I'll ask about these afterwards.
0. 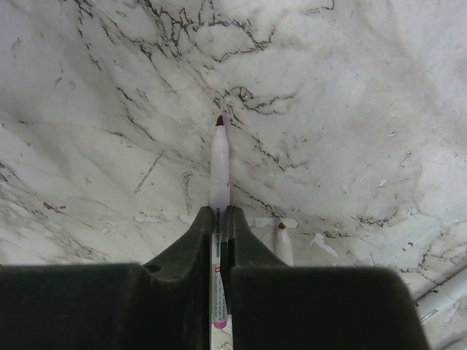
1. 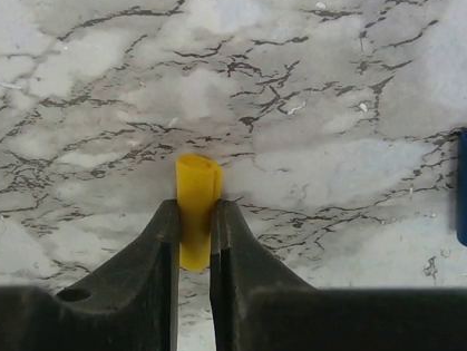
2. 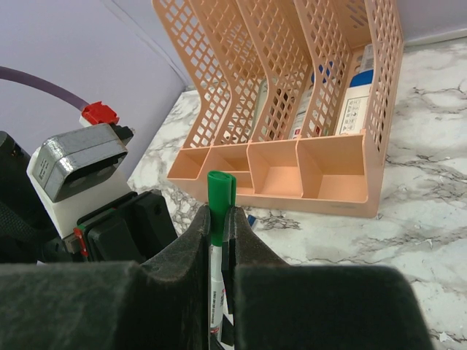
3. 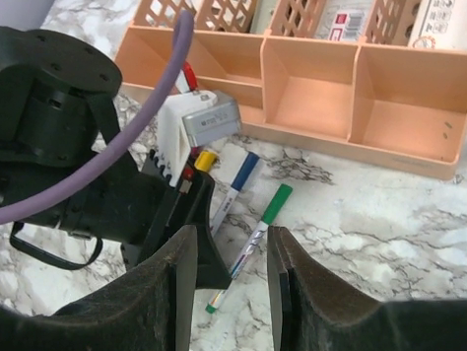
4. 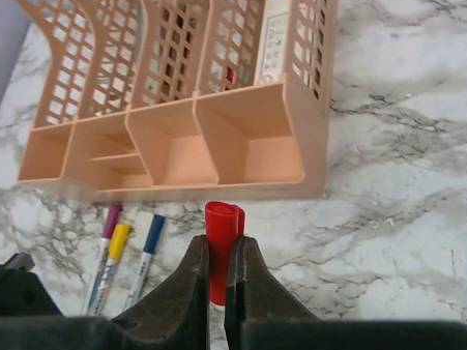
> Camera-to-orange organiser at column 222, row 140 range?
0.368 meters
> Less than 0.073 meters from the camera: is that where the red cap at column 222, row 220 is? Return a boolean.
False
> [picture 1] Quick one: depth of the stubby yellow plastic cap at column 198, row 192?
0.139 meters
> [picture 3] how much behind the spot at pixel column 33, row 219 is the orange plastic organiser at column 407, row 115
0.084 meters
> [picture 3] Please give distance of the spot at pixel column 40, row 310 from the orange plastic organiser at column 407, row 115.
0.459 meters
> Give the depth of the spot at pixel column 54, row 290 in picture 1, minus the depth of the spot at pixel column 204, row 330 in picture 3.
-0.194 meters
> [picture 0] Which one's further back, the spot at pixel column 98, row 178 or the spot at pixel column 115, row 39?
The spot at pixel column 98, row 178
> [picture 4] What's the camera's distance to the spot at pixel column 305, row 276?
0.332 meters
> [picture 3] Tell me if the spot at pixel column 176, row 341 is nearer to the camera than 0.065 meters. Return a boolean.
False
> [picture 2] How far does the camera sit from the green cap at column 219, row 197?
0.140 meters
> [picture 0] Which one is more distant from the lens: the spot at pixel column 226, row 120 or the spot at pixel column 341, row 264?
The spot at pixel column 341, row 264
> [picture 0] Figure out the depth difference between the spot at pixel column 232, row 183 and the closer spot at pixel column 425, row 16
0.040 meters
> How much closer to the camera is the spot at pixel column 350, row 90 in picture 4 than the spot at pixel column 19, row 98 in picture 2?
0.260 meters
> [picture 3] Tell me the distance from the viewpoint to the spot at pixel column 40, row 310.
0.466 meters
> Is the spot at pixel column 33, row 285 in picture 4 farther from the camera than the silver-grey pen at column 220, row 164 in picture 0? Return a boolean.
True
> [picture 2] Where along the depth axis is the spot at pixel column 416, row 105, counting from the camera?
0.397 meters
